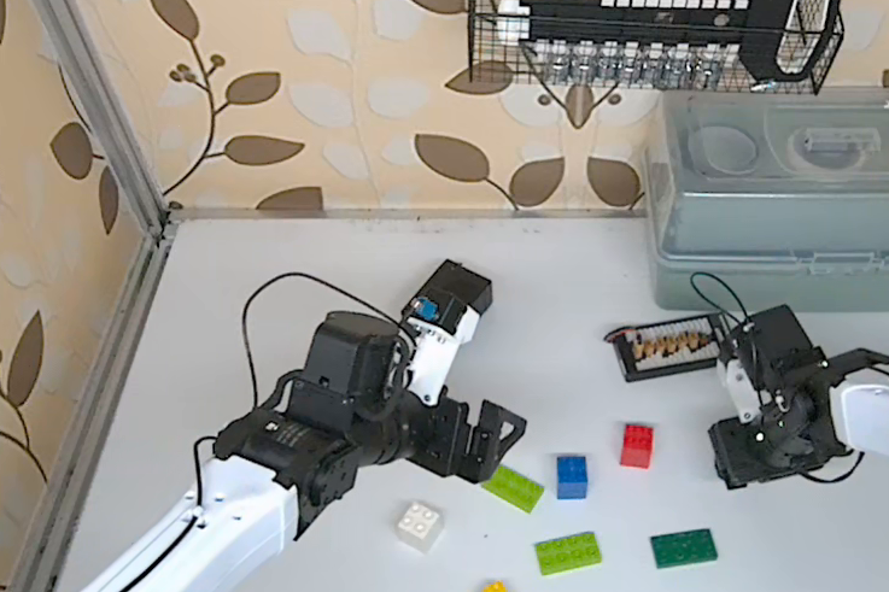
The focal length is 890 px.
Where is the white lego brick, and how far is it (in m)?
(419, 526), 0.904 m
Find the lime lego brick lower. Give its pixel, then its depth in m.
(567, 554), 0.916 m
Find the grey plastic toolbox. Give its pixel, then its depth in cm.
(758, 198), 96.0 cm
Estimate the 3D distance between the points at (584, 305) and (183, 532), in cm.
68.7
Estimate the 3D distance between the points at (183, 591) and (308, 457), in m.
0.128
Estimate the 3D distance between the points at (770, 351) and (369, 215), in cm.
65.9
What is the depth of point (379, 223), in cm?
122.1
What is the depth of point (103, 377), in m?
1.127
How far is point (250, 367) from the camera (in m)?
0.681
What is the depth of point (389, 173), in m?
1.214
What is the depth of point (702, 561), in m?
0.915
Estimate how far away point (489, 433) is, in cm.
72.6
